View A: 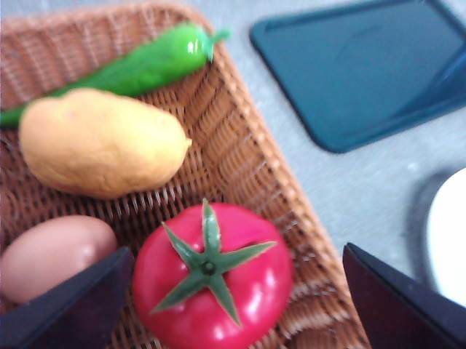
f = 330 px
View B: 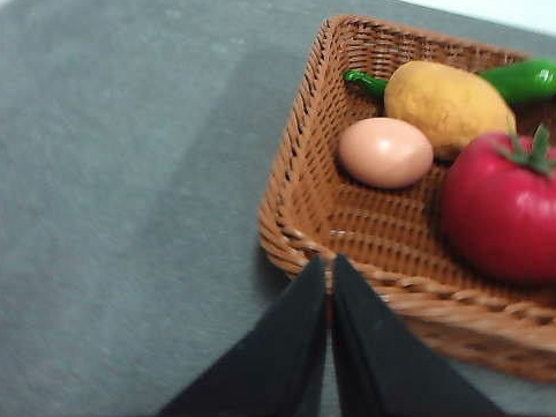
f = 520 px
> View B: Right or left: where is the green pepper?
Right.
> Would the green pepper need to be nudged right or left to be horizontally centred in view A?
Right.
